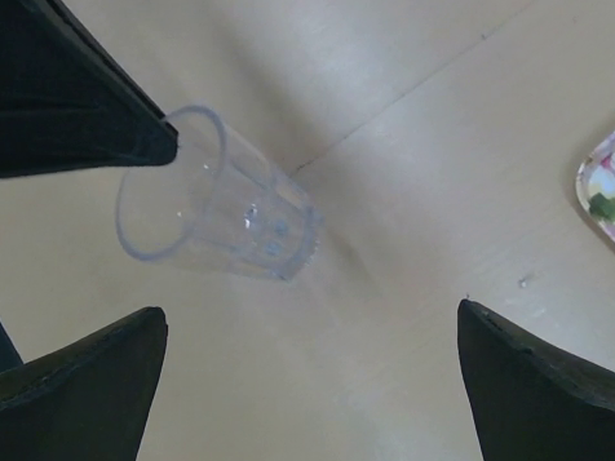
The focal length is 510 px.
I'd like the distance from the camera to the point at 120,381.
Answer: About 11.7 centimeters.
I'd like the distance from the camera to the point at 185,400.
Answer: About 35.6 centimeters.
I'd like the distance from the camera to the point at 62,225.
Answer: About 38.2 centimeters.
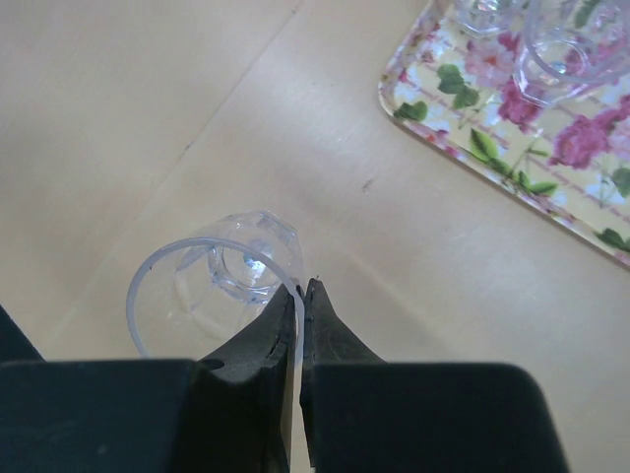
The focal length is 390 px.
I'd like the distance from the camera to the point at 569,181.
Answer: About 25.9 centimeters.
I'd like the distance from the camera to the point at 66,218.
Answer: About 37.0 centimeters.
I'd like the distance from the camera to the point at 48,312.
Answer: About 37.8 centimeters.
